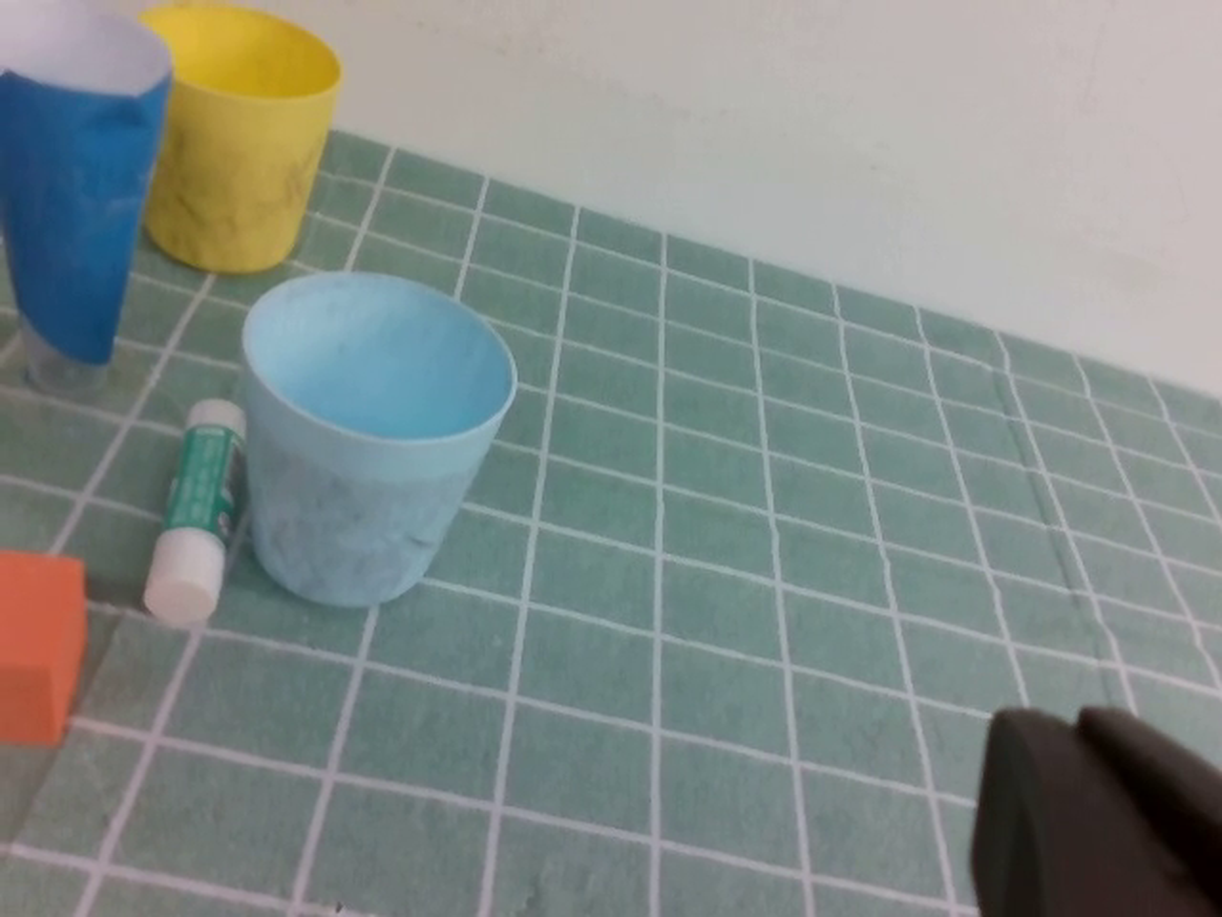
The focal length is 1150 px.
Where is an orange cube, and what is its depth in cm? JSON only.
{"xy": [41, 583], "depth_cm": 29.8}
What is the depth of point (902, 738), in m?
0.40
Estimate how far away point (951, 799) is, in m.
0.39
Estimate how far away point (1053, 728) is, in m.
0.11
